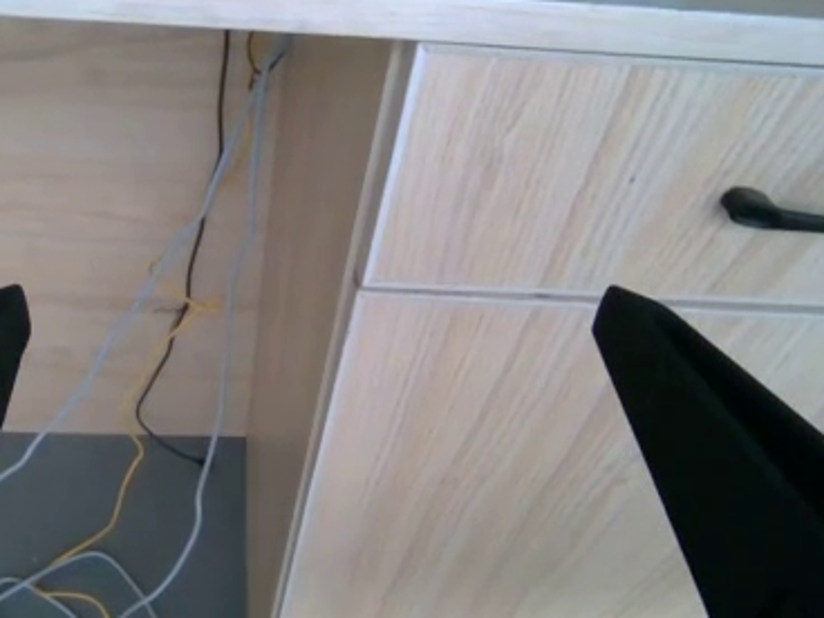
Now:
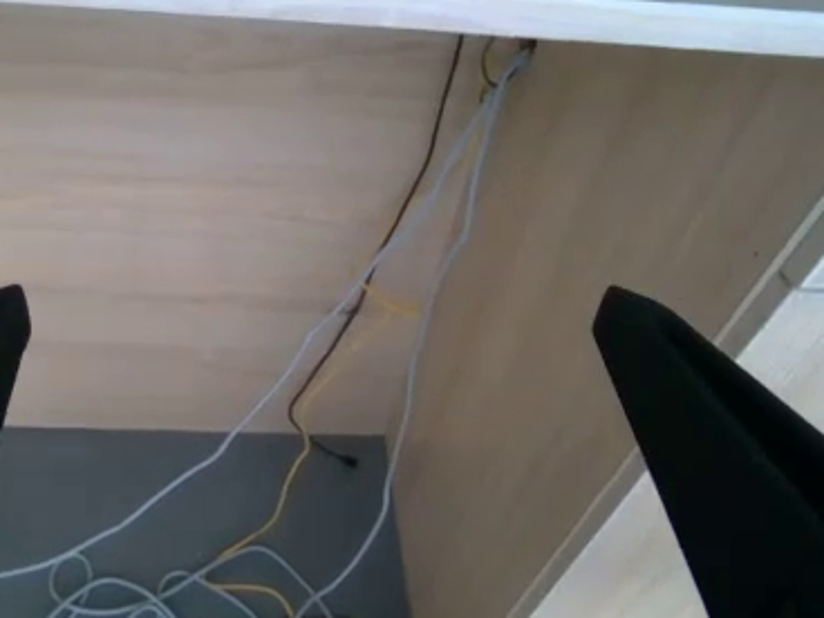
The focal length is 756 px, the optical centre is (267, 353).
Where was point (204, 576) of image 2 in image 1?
[35, 583]
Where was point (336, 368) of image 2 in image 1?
[179, 369]
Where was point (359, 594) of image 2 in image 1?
[193, 602]
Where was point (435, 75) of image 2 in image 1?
[213, 63]
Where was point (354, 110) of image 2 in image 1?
[136, 101]
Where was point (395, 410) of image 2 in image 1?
[248, 412]
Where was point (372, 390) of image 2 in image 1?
[221, 392]
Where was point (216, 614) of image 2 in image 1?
out of view
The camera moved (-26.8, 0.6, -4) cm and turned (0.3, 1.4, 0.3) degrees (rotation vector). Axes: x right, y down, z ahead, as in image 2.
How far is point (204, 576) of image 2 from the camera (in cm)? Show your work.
Same point in image 1: (35, 583)
Lens distortion: small
With the camera's turn undone = (35, 583) rotated by (-0.3, -1.4, -0.3) degrees = (15, 590)
Disparity in x = 15 - 204 = -189 px
Pixels from centre = 15 - 267 = -252 px
Depth = (focal length * move right - pixels from centre * move ahead) / disparity = (756 * (-26.8) - (-252) * (-4)) / (-189) = (-20260.8 - 1008) / (-189) = -21268.8 / (-189) = 112.5 cm
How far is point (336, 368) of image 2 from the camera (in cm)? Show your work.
Same point in image 1: (179, 369)
Lens distortion: small
With the camera's turn undone = (179, 369) rotated by (-0.3, -1.4, -0.3) degrees = (160, 374)
Disparity in x = 160 - 336 = -176 px
Pixels from centre = 160 - 267 = -107 px
Depth = (focal length * move right - pixels from centre * move ahead) / disparity = (756 * (-26.8) - (-107) * (-4)) / (-176) = (-20260.8 - 428) / (-176) = -20688.8 / (-176) = 117.5 cm
